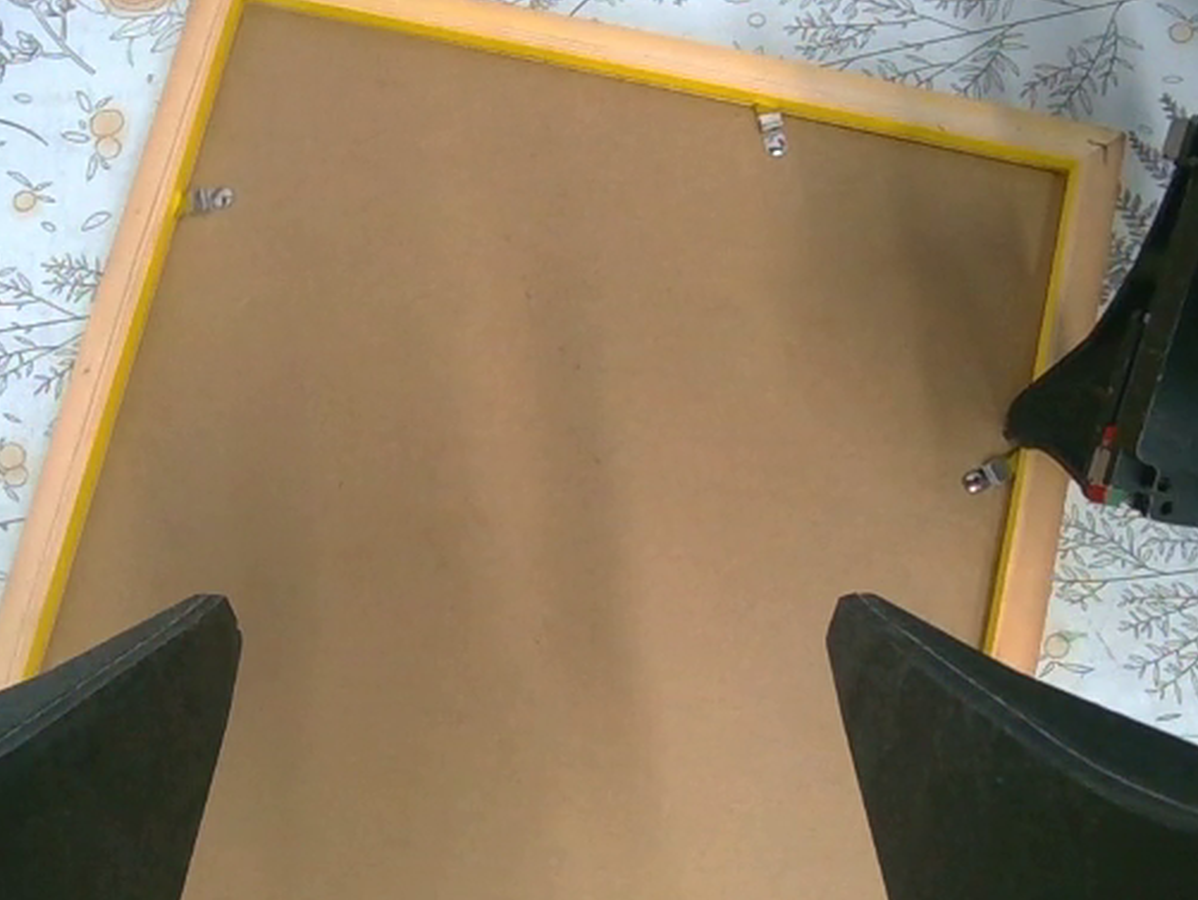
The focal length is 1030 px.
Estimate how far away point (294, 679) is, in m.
0.35
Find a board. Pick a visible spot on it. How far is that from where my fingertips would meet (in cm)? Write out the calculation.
Where the fingertips would meet: at (538, 607), depth ≈ 14.9 cm
Board: at (538, 399), depth ≈ 36.2 cm
Forward = object depth − fingertip depth = 36.2 − 14.9 = 21.3 cm
Right of the fingertips ≈ -0.3 cm
Down from the fingertips ≈ -4.6 cm
Straight-line distance = √(forward² + right² + down²) = √(21.3² + (-0.3)² + (-4.6)²) = 21.8 cm
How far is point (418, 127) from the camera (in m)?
0.38
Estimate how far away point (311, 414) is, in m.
0.36
